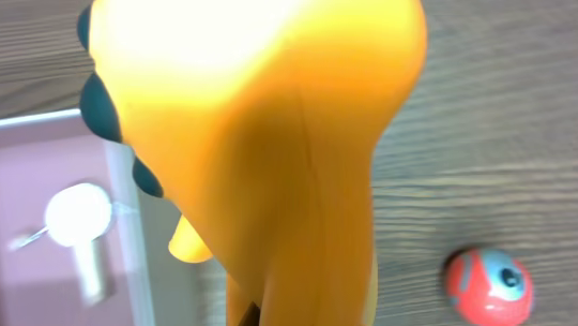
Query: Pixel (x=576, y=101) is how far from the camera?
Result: 279 mm
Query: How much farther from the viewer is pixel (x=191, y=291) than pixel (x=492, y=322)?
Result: 54 mm
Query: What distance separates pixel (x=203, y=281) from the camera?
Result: 306 mm
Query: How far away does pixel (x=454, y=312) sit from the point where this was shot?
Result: 288 mm
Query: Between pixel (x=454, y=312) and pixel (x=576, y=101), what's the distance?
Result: 202 mm
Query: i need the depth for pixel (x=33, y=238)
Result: 317 mm
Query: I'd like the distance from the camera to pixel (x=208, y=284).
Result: 305 mm
